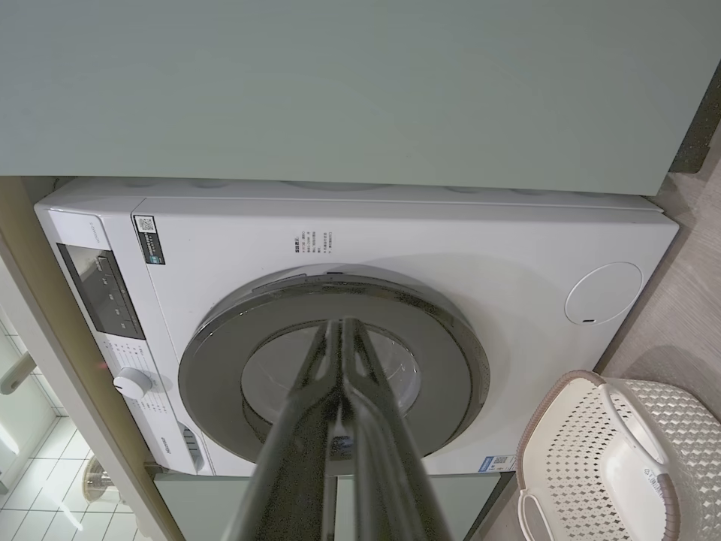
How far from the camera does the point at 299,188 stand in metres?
0.46

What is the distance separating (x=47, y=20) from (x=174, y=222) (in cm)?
22.2

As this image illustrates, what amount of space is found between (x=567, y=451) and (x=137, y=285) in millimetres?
725

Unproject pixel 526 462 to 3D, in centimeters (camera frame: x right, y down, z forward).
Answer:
(28.4, 32.9, 63.6)

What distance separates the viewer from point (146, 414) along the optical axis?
65.1cm

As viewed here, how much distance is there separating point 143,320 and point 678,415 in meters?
0.70

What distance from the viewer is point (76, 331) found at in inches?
21.29

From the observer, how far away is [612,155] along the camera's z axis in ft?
1.42

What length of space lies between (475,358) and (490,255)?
0.497ft

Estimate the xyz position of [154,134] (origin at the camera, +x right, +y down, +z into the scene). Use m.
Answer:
(-0.217, -0.143, 0.370)

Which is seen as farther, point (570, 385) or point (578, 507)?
point (578, 507)

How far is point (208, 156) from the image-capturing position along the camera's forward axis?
385mm

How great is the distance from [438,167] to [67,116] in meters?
0.40

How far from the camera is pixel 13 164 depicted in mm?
375

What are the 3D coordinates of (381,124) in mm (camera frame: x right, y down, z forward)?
(22, -153, 386)

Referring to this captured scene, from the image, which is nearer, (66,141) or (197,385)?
(66,141)

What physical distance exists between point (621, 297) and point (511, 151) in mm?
306

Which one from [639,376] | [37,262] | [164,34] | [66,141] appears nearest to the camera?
[164,34]

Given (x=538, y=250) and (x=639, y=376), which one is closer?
(x=538, y=250)

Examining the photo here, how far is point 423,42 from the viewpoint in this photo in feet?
1.15

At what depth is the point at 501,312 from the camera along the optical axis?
1.774 ft

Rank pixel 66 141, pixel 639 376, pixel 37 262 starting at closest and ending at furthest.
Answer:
1. pixel 66 141
2. pixel 37 262
3. pixel 639 376

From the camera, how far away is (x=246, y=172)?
399 millimetres
